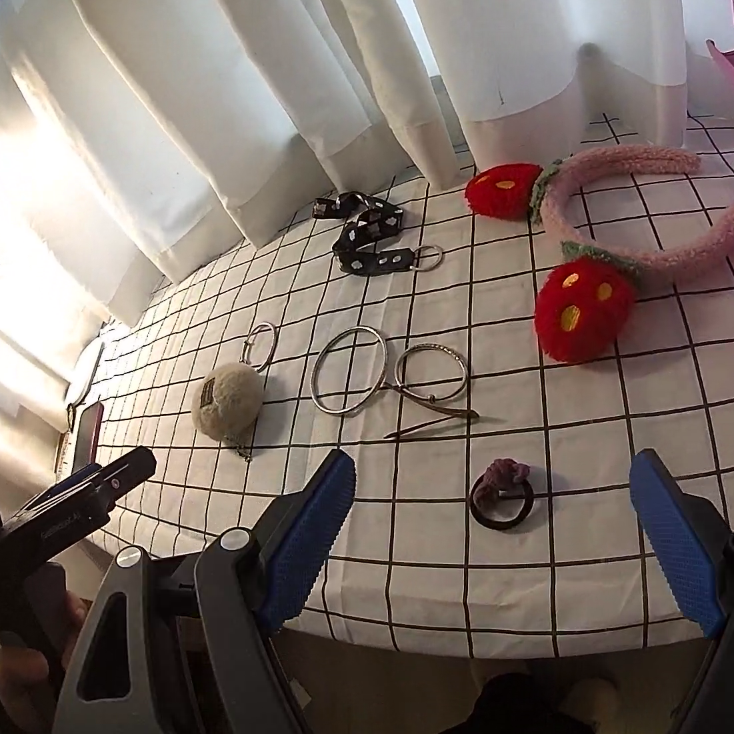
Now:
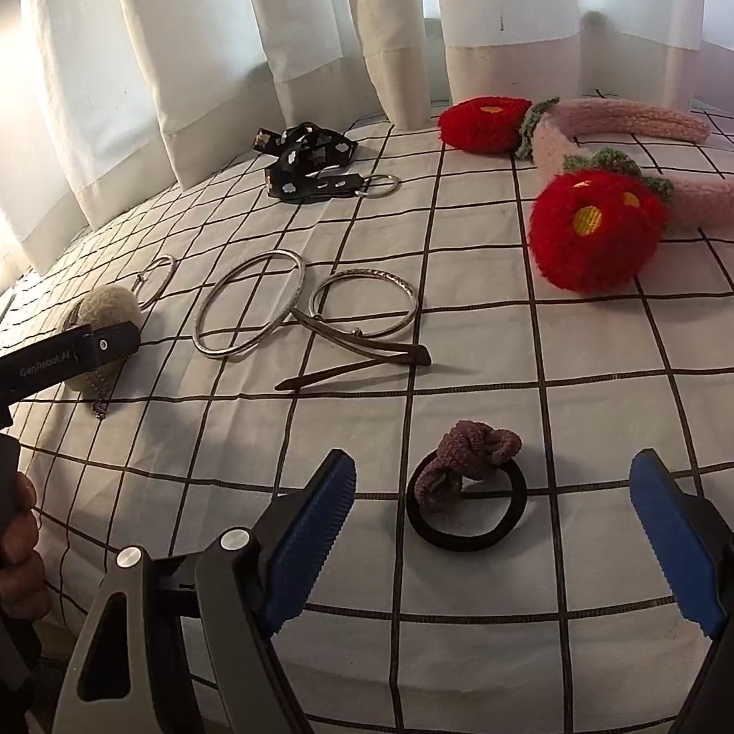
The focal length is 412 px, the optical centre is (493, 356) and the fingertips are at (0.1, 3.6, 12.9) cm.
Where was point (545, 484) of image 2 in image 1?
[545, 490]
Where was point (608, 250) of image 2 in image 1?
[584, 339]
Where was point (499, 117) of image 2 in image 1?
[512, 192]
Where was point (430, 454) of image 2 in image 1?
[480, 477]
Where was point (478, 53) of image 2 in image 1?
[487, 125]
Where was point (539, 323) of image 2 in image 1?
[545, 384]
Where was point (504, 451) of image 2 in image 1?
[519, 475]
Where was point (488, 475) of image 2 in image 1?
[512, 488]
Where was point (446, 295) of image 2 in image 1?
[486, 363]
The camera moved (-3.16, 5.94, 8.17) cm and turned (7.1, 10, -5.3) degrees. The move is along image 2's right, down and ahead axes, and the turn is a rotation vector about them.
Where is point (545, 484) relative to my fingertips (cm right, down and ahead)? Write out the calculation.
In image 1: (545, 490)
Lens distortion: small
Corrected for the turn = (545, 490) rotated by (-7.1, -10, 5.3) degrees = (458, 550)
Shift in x = 458 − 545 = -87 px
Pixels from centre = 458 − 493 = -35 px
Depth = (focal length × move right − pixels from centre × move ahead) ÷ shift = (412 × (-3.16) − (-35) × 8.17) ÷ (-87) = (-1301.92 − (-285.95)) ÷ (-87) = -1015.97 ÷ (-87) = 11.7 cm
Right of the camera = (x − centre x) × depth ÷ focal length = (545 − 493) × 11.7 ÷ 412 = 1.5 cm
Down from the camera = (y − centre y) × depth ÷ focal length = (484 − 356) × 11.7 ÷ 412 = 3.6 cm
From the fingertips = (right, down, depth) − fingertips = (1.5, 3.6, 11.7) − (0.1, 3.6, 12.9) = (1.4, 0.0, -1.2) cm
Would the fingertips close on that exact spot? yes
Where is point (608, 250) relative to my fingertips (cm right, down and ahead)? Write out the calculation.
In image 1: (584, 339)
Lens distortion: small
Corrected for the turn = (584, 339) rotated by (-7.1, -10, 5.3) degrees = (510, 395)
Shift in y = 395 − 250 = 145 px
Pixels from centre = 395 − 356 = 39 px
Depth = (focal length × move down − pixels from centre × move ahead) ÷ shift = (412 × 5.94 − 39 × 8.17) ÷ 145 = (2447.28 − 318.63) ÷ 145 = 2128.65 ÷ 145 = 14.7 cm
Right of the camera ≈ 4.3 cm
Down from the camera ≈ -4.0 cm
From the fingertips = (right, down, depth) − fingertips = (4.3, -4.0, 14.7) − (0.1, 3.6, 12.9) = (4.2, -7.6, 1.8) cm
Would the fingertips close on that exact spot? no
